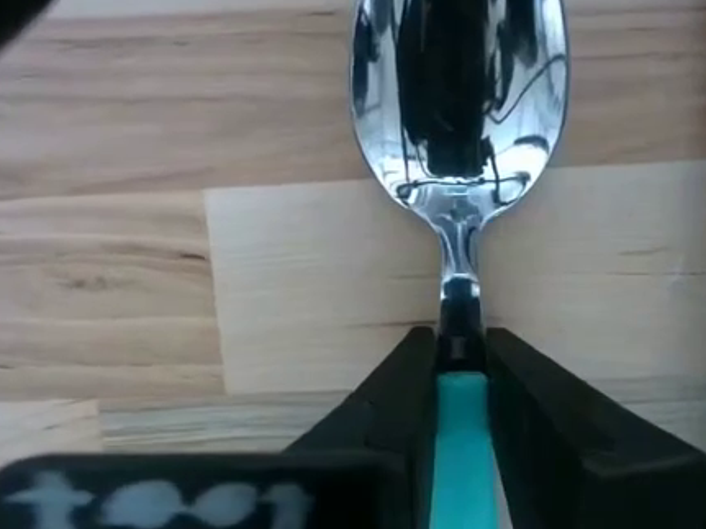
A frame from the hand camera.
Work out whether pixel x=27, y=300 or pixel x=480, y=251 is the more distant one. pixel x=27, y=300
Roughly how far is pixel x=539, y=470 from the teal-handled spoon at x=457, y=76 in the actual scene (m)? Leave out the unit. 0.067
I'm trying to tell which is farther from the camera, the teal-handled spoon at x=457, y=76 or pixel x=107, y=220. pixel x=107, y=220
